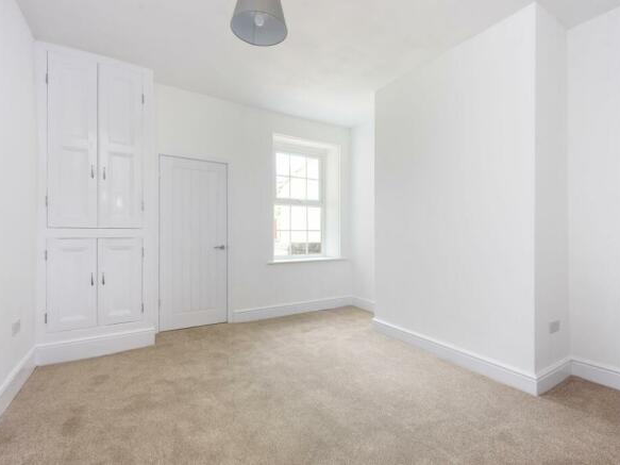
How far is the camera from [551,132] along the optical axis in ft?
8.39

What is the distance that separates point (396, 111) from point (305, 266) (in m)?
2.39

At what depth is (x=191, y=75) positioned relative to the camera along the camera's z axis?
11.6ft

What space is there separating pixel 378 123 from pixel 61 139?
3.17 m

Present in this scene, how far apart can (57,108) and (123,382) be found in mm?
2442

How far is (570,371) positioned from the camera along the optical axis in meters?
2.67

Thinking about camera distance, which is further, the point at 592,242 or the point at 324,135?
the point at 324,135

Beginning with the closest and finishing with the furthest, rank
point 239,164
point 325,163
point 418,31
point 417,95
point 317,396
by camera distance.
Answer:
point 317,396 < point 418,31 < point 417,95 < point 239,164 < point 325,163

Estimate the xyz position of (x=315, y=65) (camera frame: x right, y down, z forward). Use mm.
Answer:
(53, -1666, 3313)

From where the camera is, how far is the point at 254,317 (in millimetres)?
4352

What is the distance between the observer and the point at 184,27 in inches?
107

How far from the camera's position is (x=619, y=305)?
8.08 feet

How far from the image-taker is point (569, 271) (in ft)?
8.91

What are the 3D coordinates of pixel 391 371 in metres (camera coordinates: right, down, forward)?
(0.67, 1.15, 2.74)

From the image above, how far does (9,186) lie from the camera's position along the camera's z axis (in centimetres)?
227

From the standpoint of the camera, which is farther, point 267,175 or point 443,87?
point 267,175

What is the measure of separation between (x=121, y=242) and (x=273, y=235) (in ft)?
6.31

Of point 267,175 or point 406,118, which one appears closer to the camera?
point 406,118

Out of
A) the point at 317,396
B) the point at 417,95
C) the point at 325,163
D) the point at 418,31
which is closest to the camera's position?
the point at 317,396

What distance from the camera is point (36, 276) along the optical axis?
288 cm

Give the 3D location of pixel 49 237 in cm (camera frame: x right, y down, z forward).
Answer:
(-231, 5, 294)

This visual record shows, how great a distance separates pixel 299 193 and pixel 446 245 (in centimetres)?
252

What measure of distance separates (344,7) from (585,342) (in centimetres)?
318
